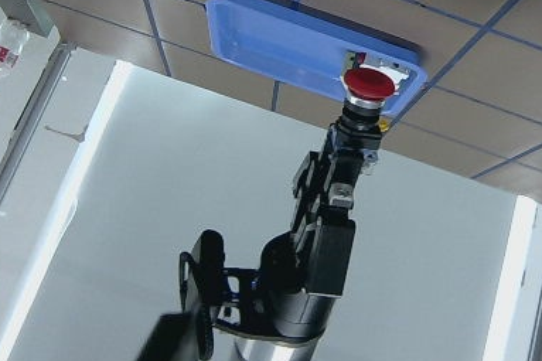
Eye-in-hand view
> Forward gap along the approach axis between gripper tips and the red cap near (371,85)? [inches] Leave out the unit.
16.0
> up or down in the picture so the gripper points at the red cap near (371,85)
up
